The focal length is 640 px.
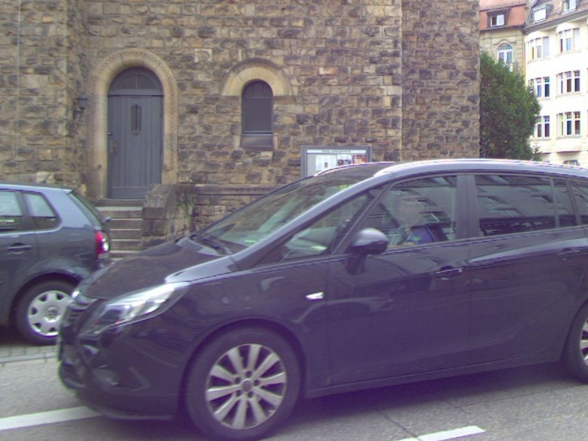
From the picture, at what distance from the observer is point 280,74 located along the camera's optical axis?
1351 centimetres

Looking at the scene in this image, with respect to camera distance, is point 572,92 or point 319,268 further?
point 572,92

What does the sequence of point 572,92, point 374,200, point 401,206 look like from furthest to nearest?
point 572,92 → point 401,206 → point 374,200

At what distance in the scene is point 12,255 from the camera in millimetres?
6008

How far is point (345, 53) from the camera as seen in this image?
13.5m

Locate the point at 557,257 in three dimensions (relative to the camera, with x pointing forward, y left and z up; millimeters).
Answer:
(4514, -1916, -261)

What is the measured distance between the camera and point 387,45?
13.3 meters

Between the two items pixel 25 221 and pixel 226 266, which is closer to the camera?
pixel 226 266

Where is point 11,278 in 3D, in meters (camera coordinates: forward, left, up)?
(6.02, 2.44, -0.48)

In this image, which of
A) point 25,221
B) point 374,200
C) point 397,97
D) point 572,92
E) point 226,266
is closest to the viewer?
point 226,266

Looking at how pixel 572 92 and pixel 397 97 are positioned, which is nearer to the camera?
pixel 397 97

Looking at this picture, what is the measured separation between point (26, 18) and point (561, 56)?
50842 millimetres

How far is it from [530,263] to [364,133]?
9.24 m

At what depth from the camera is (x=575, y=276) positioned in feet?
14.9

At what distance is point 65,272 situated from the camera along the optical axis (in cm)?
617

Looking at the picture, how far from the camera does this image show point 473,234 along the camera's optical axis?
4.31 metres

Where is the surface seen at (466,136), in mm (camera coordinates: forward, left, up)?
(16419, -4539, 2094)

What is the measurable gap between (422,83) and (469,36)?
5.66 feet

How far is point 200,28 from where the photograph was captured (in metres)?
13.5

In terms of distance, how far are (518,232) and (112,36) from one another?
11362 millimetres

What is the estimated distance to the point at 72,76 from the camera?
525 inches

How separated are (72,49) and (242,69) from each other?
3.38m

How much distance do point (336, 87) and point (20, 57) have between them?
20.2ft
